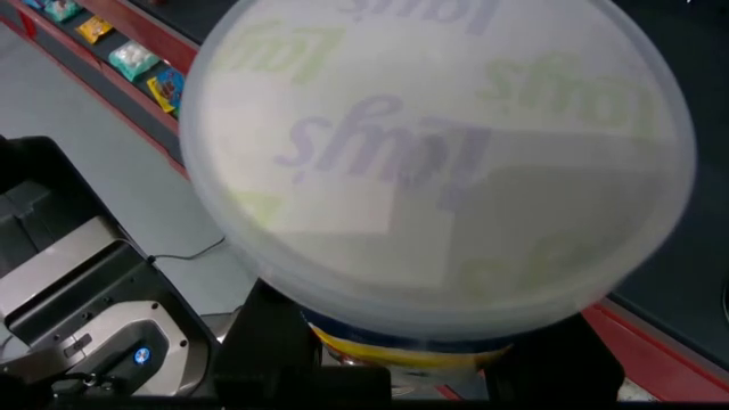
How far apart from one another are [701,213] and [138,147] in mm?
1709

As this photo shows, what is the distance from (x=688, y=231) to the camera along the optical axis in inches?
9.59

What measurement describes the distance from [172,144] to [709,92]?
1.440 m

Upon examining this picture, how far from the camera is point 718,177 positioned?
0.261 m

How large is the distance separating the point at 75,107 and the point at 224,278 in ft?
3.723

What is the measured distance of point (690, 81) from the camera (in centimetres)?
30.1

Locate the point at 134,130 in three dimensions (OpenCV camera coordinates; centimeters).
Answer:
(-88.3, -29.7, 145.3)

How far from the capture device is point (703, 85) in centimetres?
29.8

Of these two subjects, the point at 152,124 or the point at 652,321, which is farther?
the point at 152,124

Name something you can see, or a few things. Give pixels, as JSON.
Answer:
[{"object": "white lid", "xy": [439, 160]}]

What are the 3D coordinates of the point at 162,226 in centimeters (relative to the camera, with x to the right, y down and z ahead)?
(-72.4, 7.1, 135.6)

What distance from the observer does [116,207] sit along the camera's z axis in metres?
1.417

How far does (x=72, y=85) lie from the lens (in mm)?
1703

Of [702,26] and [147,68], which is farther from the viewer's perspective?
[147,68]

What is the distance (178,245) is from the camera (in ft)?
4.319

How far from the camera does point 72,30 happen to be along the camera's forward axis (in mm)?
1097

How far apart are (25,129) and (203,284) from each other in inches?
47.07

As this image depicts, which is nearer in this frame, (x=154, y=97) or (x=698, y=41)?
(x=698, y=41)
